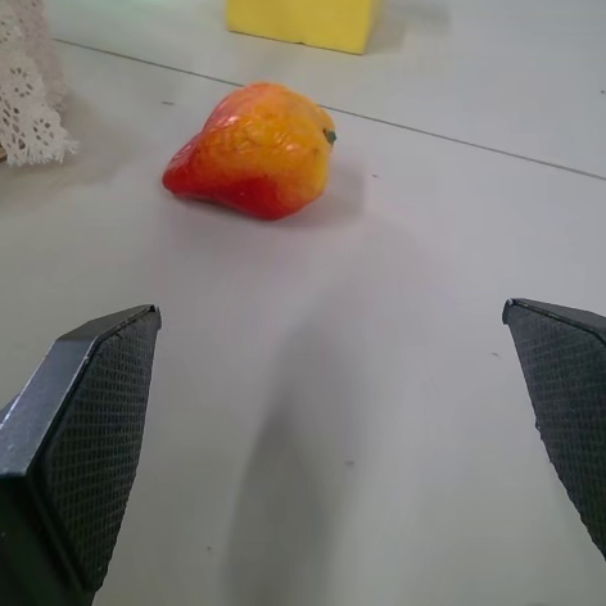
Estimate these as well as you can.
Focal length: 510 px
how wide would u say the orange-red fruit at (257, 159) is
49 millimeters
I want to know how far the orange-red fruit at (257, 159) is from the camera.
179 millimeters
